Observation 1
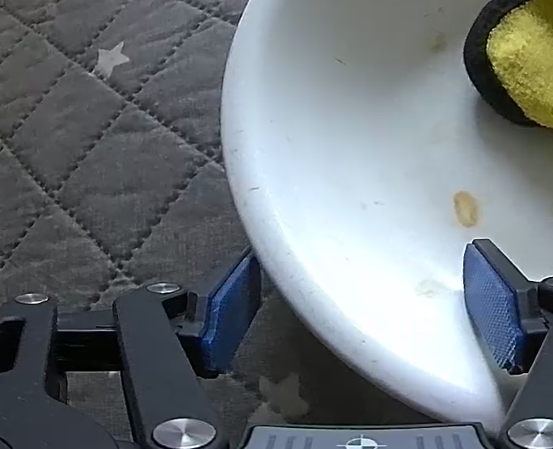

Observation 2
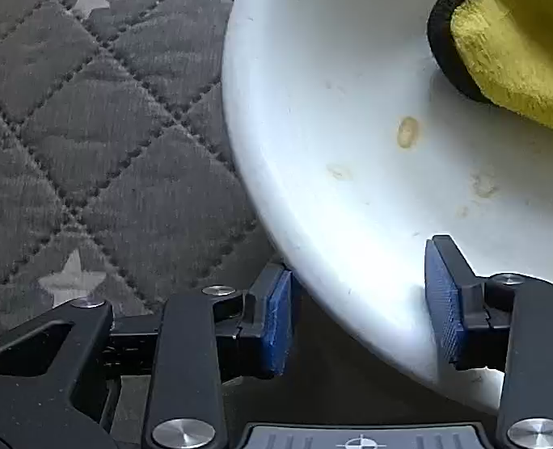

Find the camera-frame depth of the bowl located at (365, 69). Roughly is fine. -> Somewhere near 18cm.
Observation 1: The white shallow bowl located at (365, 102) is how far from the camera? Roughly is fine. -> Looks like 20cm.
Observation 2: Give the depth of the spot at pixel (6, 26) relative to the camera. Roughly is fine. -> It's roughly 26cm from the lens.
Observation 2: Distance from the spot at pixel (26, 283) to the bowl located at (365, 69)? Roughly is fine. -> About 14cm apart.
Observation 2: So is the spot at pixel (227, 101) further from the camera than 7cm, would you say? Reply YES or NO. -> YES
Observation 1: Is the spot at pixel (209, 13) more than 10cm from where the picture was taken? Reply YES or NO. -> YES
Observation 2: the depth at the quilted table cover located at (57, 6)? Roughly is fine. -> I'd estimate 26cm.
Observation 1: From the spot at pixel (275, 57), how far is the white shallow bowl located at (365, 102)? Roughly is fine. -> I get 4cm.
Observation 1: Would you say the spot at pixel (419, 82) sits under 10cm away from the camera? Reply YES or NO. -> NO
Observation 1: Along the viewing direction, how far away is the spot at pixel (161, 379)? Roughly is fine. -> About 8cm from the camera.
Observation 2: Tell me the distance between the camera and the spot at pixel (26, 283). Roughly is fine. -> I'd estimate 21cm.
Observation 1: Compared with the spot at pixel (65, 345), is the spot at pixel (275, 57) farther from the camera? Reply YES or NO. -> YES
